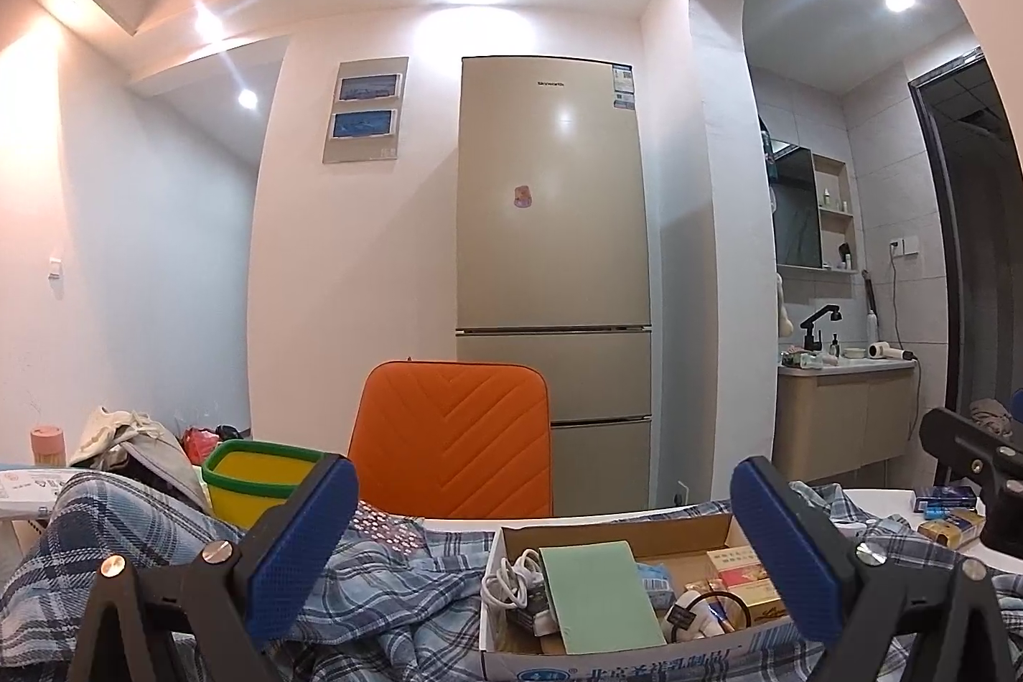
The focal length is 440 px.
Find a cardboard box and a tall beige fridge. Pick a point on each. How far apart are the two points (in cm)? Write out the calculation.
Cardboard box: at (513, 655), depth ~ 20.8 cm
Tall beige fridge: at (549, 214), depth ~ 114.3 cm
Difference across the image ~ 49.8 cm
Depth difference = 114.3 - 20.8 = 93.5 cm
Straight-line distance = sqrt(difference across the image**2 + depth difference**2) = sqrt(49.8**2 + 93.5**2) = 105.9 cm
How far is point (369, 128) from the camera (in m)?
1.569
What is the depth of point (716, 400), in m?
1.292
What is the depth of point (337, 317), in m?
1.560
